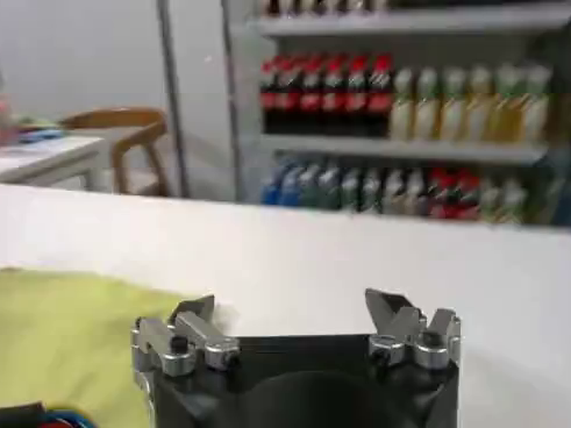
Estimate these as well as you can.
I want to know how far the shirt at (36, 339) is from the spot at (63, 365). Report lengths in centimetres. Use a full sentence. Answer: The Euclidean distance from the shirt at (36, 339) to the spot at (63, 365) measures 5.3 cm.
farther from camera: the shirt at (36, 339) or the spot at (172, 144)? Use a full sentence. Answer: Out of the shirt at (36, 339) and the spot at (172, 144), the one further from the camera is the spot at (172, 144).
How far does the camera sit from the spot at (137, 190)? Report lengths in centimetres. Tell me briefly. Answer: The spot at (137, 190) sits 161.6 cm from the camera.
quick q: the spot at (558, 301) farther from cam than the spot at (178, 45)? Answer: No.
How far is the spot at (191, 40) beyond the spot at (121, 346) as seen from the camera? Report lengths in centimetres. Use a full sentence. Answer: The offset in depth of the spot at (191, 40) relative to the spot at (121, 346) is 153.5 cm.
